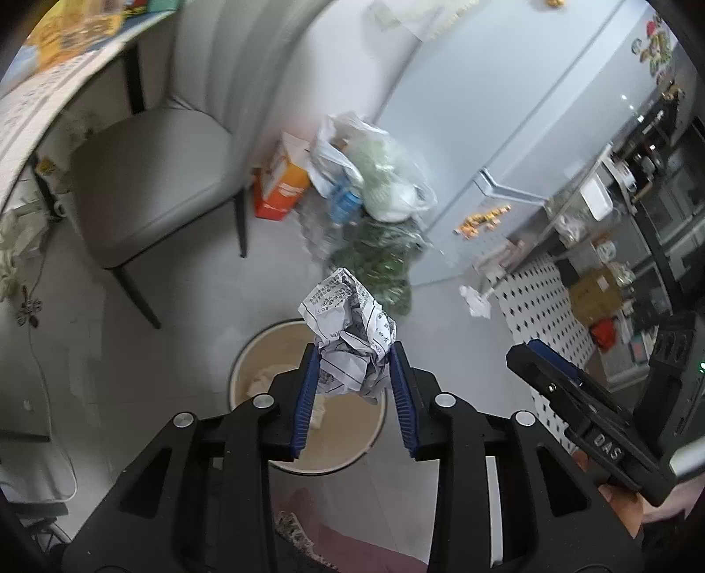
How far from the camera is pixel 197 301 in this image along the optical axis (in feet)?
2.462

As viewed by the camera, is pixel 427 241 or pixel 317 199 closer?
pixel 427 241

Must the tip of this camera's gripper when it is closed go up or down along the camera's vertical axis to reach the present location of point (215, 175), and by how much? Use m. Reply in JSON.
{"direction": "up", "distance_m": 0.245}

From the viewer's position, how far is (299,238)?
100.9 centimetres

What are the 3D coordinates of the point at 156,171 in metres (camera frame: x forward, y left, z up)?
(0.403, 0.391, 0.221)

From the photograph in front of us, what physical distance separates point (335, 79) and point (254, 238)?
0.633m

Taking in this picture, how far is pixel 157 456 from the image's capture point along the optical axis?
0.153ft

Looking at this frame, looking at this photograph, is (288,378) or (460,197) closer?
(288,378)

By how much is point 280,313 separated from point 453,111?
2.635 ft

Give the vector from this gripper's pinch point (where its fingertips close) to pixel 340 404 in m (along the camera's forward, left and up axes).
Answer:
(0.409, 0.024, -0.227)

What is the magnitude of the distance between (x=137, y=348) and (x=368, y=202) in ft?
2.672

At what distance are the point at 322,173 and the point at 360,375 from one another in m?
0.782

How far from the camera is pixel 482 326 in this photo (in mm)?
1169

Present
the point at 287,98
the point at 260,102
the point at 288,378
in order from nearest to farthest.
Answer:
the point at 288,378, the point at 260,102, the point at 287,98

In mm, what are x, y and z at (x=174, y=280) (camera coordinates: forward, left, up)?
(740, 574, 5)

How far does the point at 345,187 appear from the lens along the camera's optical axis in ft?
2.438

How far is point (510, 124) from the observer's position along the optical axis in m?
0.474

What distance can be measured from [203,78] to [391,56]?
601 millimetres

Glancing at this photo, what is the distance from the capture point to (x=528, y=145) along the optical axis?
45.6 cm

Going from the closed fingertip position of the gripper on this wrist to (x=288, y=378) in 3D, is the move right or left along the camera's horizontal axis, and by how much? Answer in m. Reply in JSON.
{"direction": "left", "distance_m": 0.023}

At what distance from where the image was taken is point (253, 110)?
370mm

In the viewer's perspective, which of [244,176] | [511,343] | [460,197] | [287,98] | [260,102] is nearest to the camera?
[260,102]

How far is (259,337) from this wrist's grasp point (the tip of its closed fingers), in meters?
0.283

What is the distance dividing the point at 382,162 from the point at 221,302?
632 mm

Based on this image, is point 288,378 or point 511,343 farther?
point 511,343

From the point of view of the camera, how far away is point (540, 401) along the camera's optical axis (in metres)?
1.117

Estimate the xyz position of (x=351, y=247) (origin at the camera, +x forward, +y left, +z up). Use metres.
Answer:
(0.814, 0.002, 0.104)
